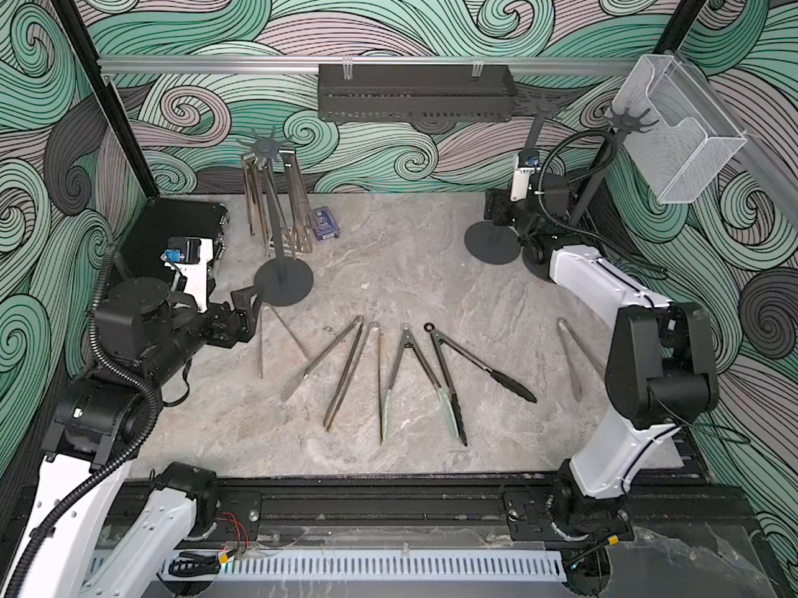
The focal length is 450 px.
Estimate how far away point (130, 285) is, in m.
0.48
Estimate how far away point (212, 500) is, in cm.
66.6
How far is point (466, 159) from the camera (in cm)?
120.3
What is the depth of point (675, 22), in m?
0.90
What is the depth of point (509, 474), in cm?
81.3
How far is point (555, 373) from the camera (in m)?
0.92
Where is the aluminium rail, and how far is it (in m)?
(523, 63), 0.965 m
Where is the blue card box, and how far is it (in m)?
(325, 227), 1.144 m
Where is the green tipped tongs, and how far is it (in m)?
(407, 343), 0.949 m
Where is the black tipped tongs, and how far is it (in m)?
(442, 342), 0.952 m
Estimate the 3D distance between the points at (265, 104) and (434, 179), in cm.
49.5
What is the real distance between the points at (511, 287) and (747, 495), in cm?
52.2
